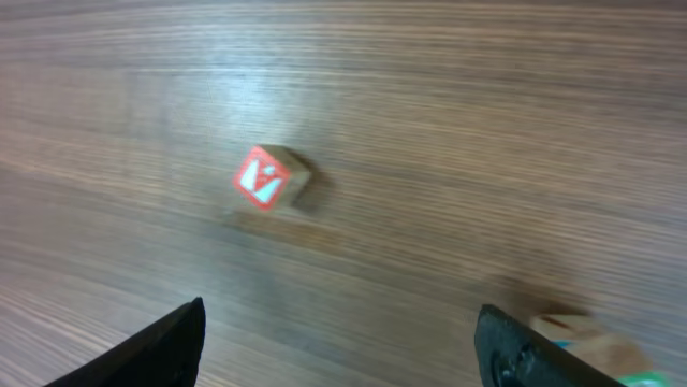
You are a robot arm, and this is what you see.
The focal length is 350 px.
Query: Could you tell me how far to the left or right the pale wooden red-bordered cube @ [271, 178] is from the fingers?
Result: 42 mm left
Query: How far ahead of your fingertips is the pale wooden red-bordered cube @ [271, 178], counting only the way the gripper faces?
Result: roughly 122 mm
